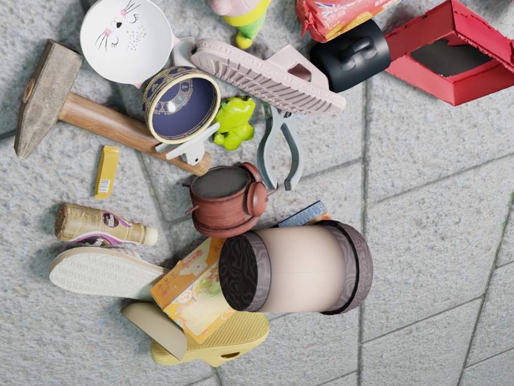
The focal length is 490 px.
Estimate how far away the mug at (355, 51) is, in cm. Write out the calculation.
Edges: (315, 66), (383, 33)
Physical size across the line of sight ≈ 11.1 cm
Size in the image = √((383 − 315)² + (66 − 33)²) = 76 px
Distance = focal length × physical size ÷ size in the image = 490 × 11.1 ÷ 76 = 71.6 cm
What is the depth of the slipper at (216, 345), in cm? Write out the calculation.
Edges: (154, 361), (269, 322)
Physical size across the line of sight ≈ 26.3 cm
Size in the image = √((269 − 154)² + (361 − 322)²) = 121 px
Distance = focal length × physical size ÷ size in the image = 490 × 26.3 ÷ 121 = 106.5 cm
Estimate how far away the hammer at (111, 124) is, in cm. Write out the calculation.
Edges: (14, 140), (211, 159)
Physical size across the line of sight ≈ 29.1 cm
Size in the image = √((211 − 14)² + (159 − 140)²) = 198 px
Distance = focal length × physical size ÷ size in the image = 490 × 29.1 ÷ 198 = 72.0 cm
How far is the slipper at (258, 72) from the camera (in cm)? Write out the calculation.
Edges: (198, 39), (342, 111)
Physical size across the line of sight ≈ 23.1 cm
Size in the image = √((342 − 198)² + (111 − 39)²) = 161 px
Distance = focal length × physical size ÷ size in the image = 490 × 23.1 ÷ 161 = 70.3 cm
